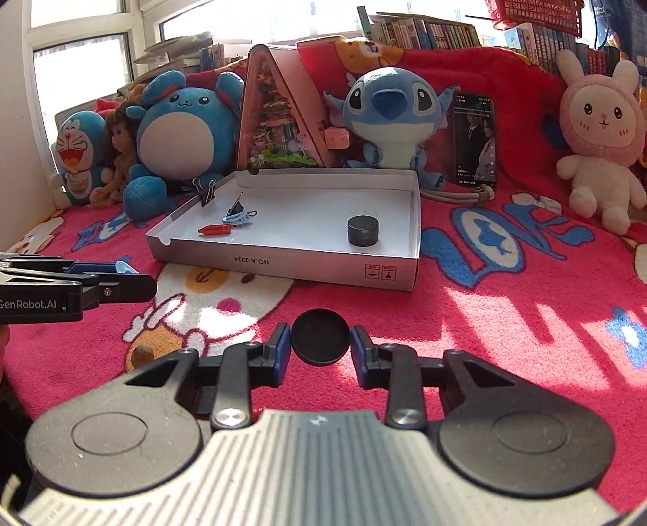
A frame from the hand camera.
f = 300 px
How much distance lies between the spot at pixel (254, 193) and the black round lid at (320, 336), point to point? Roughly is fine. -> 36cm
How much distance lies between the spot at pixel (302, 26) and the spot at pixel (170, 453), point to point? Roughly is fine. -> 85cm
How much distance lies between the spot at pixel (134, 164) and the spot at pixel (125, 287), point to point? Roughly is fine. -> 45cm
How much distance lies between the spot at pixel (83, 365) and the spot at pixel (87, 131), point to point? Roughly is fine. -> 58cm
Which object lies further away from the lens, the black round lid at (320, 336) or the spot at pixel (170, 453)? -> the black round lid at (320, 336)
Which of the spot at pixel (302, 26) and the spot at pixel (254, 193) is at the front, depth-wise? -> the spot at pixel (254, 193)
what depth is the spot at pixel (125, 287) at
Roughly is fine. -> 15cm
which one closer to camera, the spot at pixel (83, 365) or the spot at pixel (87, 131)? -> the spot at pixel (83, 365)
